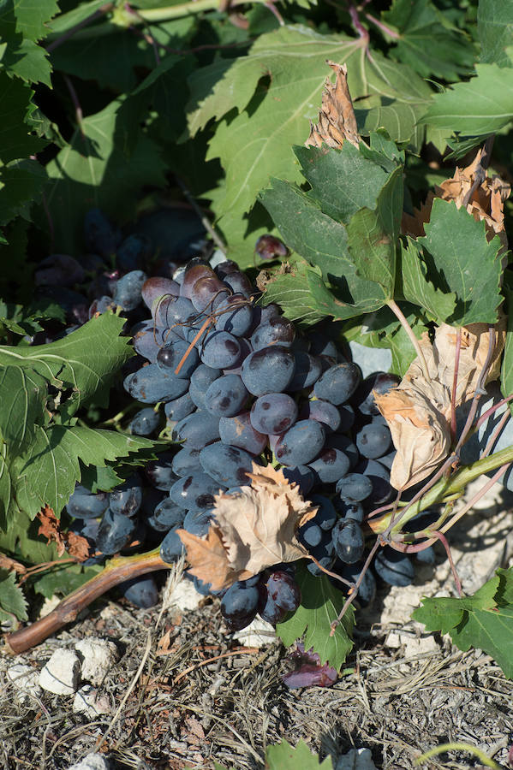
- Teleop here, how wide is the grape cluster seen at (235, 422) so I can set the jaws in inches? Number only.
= 5.6
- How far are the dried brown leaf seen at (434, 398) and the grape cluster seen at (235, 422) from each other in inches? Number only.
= 3.3
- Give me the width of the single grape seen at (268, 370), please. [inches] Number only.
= 0.8
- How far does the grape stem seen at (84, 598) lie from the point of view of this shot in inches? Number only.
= 17.5
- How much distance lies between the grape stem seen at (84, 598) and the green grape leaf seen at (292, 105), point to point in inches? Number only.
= 10.5
